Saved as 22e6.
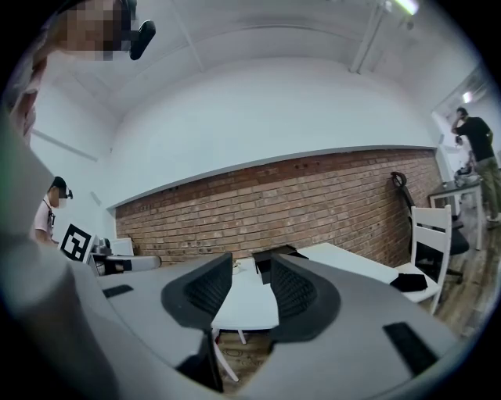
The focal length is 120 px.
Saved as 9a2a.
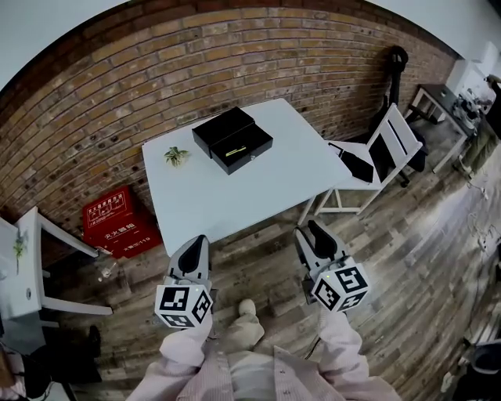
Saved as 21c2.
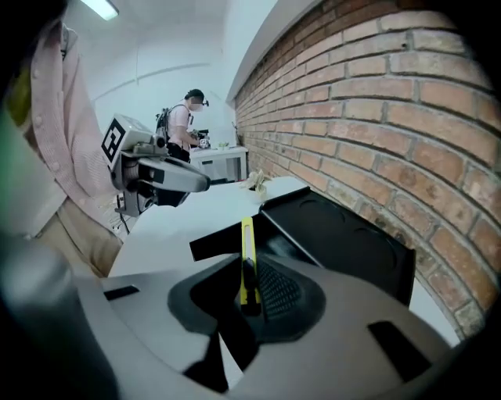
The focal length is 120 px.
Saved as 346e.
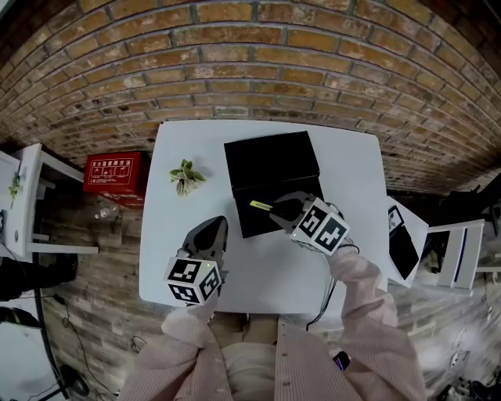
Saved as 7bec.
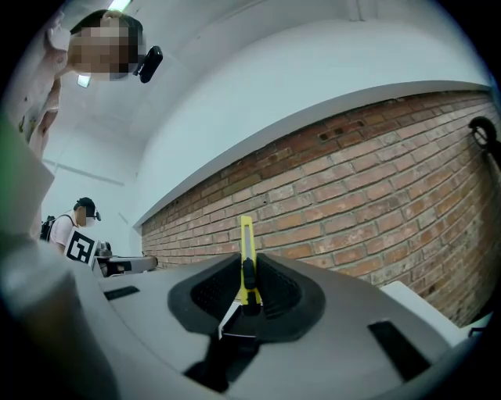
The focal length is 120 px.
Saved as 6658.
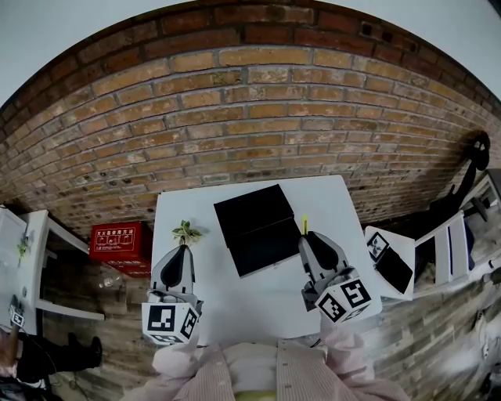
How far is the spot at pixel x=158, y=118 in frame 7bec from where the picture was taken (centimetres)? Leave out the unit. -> 152.5
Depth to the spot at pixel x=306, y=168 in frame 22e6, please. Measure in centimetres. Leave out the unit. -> 88.8
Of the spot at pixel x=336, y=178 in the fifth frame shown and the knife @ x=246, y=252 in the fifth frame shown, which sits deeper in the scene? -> spot at pixel x=336, y=178 in the fifth frame shown
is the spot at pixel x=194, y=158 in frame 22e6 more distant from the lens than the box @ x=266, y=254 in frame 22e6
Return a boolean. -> true
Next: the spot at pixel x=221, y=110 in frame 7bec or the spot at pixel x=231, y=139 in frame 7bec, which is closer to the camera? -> spot at pixel x=231, y=139 in frame 7bec
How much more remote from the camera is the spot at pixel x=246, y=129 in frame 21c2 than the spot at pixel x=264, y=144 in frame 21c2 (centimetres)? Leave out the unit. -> 37.0
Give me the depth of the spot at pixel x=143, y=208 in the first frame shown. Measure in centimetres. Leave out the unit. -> 102.1
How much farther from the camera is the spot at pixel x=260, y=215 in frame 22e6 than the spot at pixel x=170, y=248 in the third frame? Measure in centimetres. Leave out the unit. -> 65.7
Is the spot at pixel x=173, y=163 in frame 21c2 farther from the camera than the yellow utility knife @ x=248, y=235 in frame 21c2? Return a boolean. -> true
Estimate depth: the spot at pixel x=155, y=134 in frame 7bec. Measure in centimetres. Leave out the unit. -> 148.9
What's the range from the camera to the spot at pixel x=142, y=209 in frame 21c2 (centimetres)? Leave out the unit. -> 15.4
